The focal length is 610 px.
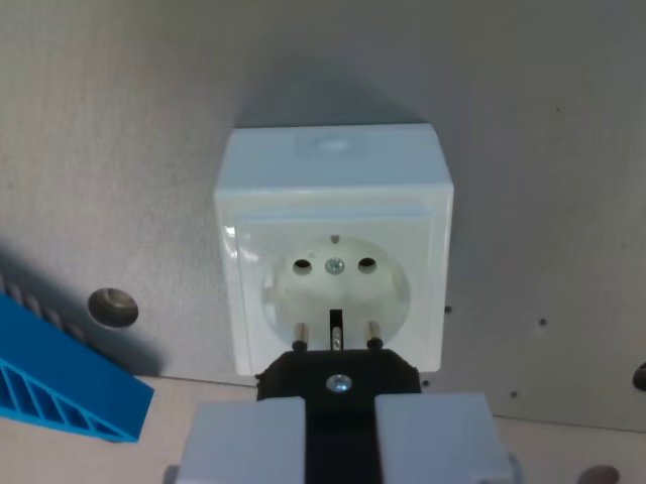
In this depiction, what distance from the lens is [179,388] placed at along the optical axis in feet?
0.817

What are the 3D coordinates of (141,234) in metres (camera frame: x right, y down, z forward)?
(-0.062, -0.005, 0.214)

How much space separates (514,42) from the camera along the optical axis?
0.180 meters

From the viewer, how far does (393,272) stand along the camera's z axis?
0.173 metres

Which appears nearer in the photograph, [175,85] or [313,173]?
[313,173]

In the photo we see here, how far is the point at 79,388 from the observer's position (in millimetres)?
213

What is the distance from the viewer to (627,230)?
8.30 inches

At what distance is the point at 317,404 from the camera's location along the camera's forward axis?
11.3 centimetres

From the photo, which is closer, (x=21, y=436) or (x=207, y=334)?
(x=207, y=334)

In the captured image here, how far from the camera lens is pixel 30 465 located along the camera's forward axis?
0.273m

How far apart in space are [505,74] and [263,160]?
77 millimetres

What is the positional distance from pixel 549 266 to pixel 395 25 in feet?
0.328

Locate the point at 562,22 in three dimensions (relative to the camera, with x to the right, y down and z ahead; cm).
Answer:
(6.8, -6.4, 17.7)

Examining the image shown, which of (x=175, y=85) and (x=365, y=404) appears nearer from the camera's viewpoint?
(x=365, y=404)

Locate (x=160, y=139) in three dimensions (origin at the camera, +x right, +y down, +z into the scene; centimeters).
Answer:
(-5.1, -3.4, 19.6)

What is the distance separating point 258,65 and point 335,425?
0.116 metres

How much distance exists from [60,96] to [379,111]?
9.7 cm

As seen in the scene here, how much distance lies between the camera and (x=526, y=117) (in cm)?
19.1

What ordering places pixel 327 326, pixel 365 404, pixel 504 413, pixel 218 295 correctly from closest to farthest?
pixel 365 404 < pixel 327 326 < pixel 218 295 < pixel 504 413

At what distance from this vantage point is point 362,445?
105mm

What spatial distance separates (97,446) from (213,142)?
0.492ft

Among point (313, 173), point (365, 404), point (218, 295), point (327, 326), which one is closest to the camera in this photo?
point (365, 404)

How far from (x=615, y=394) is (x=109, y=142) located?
21.2cm
